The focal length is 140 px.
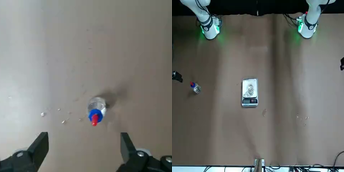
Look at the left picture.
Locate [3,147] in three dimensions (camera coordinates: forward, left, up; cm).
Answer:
(50.4, 29.3, -21.8)

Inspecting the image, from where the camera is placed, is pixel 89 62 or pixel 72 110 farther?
pixel 72 110

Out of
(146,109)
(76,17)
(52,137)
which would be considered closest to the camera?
(76,17)

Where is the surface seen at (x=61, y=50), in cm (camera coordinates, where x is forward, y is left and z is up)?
(43.2, 7.6, 10.9)

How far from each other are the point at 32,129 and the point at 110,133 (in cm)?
26.7

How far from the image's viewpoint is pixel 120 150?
13.8 centimetres

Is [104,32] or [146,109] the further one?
[146,109]

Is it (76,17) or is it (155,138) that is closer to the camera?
(76,17)

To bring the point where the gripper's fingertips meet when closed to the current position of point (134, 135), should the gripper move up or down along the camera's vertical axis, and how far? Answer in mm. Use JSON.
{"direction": "down", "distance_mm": 112}

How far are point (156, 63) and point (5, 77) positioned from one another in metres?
0.482

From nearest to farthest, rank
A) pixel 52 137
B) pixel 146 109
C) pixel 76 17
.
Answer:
pixel 76 17 → pixel 146 109 → pixel 52 137

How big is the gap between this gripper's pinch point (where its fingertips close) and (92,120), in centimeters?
18.7

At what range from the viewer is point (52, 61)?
43.9 cm

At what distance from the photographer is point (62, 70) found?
44.1 cm

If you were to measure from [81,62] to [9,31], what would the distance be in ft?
0.791

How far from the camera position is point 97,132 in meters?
0.468

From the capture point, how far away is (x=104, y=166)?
1.602 ft

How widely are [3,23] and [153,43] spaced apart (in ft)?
1.499

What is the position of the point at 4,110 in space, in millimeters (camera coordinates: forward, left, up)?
(480, 274, -83)

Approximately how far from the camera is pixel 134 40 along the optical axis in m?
0.409

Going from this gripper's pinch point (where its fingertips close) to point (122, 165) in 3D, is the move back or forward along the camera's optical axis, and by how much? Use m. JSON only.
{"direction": "back", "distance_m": 0.075}

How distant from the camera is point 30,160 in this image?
103mm

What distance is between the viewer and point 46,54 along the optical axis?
0.437 meters

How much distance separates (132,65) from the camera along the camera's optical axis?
42.2cm

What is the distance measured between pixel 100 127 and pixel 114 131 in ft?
0.168

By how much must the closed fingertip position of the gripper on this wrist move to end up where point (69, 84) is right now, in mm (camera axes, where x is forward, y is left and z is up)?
(292, 52, 59)

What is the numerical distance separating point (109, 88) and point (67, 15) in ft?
0.833
